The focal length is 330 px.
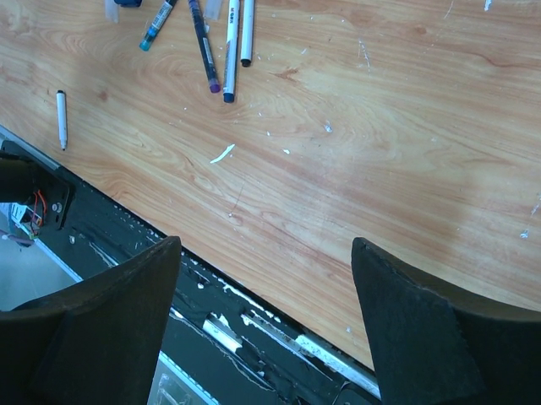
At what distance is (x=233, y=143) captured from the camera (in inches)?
12.97

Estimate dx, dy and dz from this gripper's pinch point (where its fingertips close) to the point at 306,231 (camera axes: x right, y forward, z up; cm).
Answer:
(4.0, 14.4, -0.8)

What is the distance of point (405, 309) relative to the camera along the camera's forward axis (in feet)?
0.300

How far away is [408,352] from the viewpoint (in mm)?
90

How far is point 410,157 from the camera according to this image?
0.828ft

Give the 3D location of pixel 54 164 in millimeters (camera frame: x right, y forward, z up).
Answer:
(-313, 476, 52)

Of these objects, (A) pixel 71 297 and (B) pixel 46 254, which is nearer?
(A) pixel 71 297

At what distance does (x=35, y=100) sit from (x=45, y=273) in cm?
26.5

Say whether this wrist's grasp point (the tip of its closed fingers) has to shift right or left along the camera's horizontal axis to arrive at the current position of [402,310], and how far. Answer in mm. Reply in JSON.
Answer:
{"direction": "right", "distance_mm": 45}

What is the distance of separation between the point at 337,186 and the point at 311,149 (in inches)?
1.58

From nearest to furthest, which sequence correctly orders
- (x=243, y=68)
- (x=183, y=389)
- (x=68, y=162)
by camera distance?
(x=243, y=68) → (x=183, y=389) → (x=68, y=162)

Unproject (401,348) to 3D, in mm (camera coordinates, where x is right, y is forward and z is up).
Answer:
(39, 94, -43)

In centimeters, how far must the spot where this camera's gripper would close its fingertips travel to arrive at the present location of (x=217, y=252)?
19.9

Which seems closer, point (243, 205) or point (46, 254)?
point (243, 205)

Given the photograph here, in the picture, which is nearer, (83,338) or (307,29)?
(83,338)

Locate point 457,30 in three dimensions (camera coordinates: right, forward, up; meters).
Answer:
(0.138, 0.237, 0.124)

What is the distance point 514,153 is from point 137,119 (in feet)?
1.228

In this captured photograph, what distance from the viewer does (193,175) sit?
35.4cm

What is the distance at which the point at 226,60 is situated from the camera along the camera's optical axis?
1.058ft

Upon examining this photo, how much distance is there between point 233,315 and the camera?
331mm

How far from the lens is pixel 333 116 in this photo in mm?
281

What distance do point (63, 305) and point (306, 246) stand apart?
0.236 metres

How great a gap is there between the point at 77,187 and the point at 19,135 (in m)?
0.177

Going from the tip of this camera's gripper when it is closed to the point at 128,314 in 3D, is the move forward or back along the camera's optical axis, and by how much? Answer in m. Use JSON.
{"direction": "back", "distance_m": 0.055}

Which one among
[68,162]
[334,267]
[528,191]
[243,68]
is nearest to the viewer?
[528,191]

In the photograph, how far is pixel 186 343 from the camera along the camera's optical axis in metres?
0.356

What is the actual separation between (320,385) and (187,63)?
347 millimetres
